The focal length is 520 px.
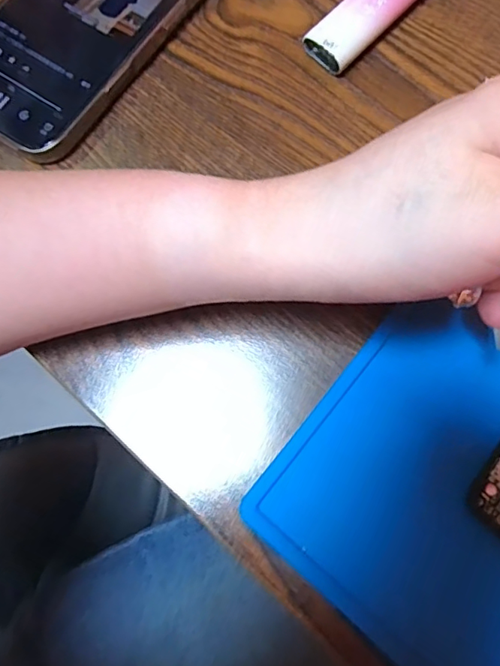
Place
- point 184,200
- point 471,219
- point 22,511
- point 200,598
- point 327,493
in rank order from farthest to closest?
point 22,511
point 200,598
point 327,493
point 184,200
point 471,219

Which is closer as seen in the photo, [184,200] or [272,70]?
[184,200]

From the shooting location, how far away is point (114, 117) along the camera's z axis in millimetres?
237

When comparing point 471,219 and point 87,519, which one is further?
point 87,519

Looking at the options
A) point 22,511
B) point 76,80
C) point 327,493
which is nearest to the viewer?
point 327,493

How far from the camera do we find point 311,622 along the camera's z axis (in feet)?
0.649

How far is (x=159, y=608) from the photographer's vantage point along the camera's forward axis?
0.361m

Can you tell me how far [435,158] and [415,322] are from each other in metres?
0.096

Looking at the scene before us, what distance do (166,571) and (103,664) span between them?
0.062 m

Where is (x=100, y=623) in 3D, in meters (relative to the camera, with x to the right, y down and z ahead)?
(-0.096, 0.188, 0.378)

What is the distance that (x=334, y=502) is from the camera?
200mm

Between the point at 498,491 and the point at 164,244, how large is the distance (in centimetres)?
14.9

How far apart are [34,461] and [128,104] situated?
1.201ft

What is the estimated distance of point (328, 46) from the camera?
22.1 centimetres

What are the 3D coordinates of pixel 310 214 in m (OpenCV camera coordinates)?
(0.017, -0.033, 0.138)

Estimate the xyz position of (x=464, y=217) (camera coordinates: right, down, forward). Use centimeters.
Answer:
(5.3, -2.9, 12.1)

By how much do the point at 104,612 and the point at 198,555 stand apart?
7.4cm

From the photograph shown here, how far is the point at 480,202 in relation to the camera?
0.391 feet

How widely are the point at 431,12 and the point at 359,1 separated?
42mm

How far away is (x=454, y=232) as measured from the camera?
122mm

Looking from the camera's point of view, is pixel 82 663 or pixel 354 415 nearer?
pixel 354 415

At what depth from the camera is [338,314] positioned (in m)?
0.213

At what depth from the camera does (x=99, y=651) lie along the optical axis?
369mm
